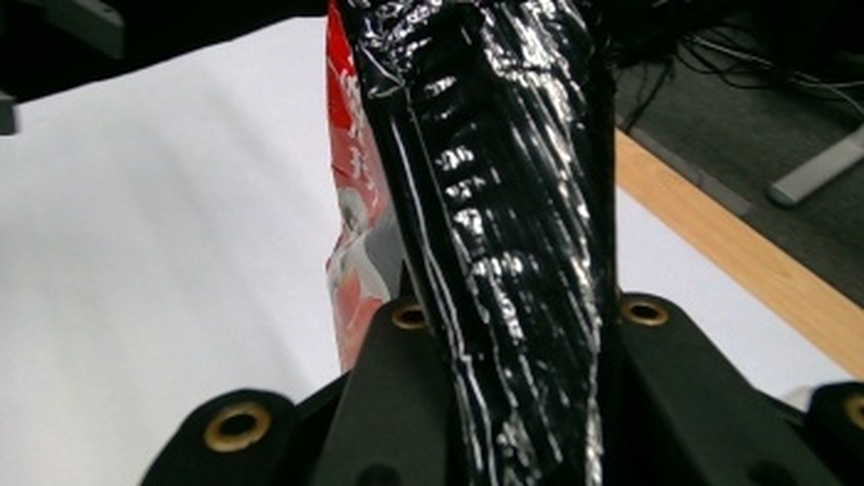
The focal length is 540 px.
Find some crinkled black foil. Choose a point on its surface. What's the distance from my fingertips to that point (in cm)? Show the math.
Where the fingertips would meet: pixel (490, 220), depth ≈ 11.2 cm
Crinkled black foil: pixel (487, 99), depth ≈ 7.1 cm
Forward = object depth − fingertip depth = 7.1 − 11.2 = -4.1 cm
Right of the fingertips ≈ -0.4 cm
Down from the fingertips ≈ -1.8 cm
Straight-line distance = √(forward² + right² + down²) = √((-4.1)² + (-0.4)² + (-1.8)²) = 4.5 cm
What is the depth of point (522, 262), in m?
0.065
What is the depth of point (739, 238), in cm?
43.2
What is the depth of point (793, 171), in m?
1.431
